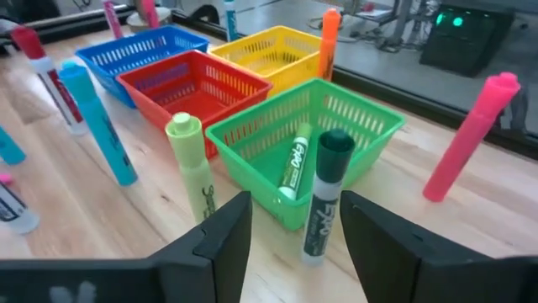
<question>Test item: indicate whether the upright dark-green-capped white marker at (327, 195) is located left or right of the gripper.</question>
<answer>Right</answer>
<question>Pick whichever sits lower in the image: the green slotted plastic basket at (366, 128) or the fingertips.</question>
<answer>The fingertips</answer>
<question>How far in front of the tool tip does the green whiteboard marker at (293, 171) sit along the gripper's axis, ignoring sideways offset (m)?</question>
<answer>Around 0.137 metres</answer>
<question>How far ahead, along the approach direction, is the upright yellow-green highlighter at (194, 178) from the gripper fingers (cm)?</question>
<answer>Around 4.7 centimetres</answer>
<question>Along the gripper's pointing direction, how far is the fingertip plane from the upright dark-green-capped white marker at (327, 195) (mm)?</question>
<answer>Around 38 millimetres</answer>
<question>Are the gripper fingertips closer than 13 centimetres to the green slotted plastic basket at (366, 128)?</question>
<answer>Nope</answer>
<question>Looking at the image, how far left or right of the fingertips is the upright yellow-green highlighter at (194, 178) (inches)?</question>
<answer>2.1 inches left</answer>
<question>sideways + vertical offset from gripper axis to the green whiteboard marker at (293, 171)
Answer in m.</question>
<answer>0.012 metres right, then 0.050 metres down</answer>
